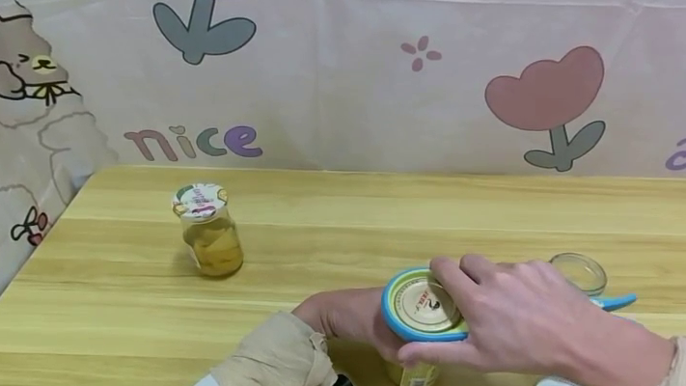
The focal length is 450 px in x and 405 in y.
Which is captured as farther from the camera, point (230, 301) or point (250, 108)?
point (250, 108)

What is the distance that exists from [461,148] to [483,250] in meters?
0.184

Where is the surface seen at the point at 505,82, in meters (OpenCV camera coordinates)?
(0.209, -0.157, 0.584)

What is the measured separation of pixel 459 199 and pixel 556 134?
0.581ft

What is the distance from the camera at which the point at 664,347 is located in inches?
11.24

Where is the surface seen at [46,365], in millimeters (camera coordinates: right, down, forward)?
(-308, 200, 458)

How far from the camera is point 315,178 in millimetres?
705

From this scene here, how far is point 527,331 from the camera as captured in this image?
0.307m

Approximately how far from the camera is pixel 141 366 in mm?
463

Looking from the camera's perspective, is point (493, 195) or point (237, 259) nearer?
point (237, 259)

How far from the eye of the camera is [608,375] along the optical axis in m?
0.283

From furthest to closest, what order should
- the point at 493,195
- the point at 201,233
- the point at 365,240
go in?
the point at 493,195
the point at 365,240
the point at 201,233

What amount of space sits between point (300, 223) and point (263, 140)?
0.541ft

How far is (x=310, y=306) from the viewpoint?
1.386ft

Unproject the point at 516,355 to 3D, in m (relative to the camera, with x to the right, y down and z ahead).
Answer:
(0.121, 0.127, 0.306)

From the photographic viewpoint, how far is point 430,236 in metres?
0.593

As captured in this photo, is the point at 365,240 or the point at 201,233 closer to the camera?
the point at 201,233

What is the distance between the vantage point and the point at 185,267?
568mm

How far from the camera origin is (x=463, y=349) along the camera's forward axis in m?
0.321

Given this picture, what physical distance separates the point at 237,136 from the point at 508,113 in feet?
1.279

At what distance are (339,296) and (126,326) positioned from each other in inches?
10.26

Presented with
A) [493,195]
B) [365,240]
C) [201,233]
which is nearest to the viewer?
[201,233]

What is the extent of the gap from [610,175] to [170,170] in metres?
0.705
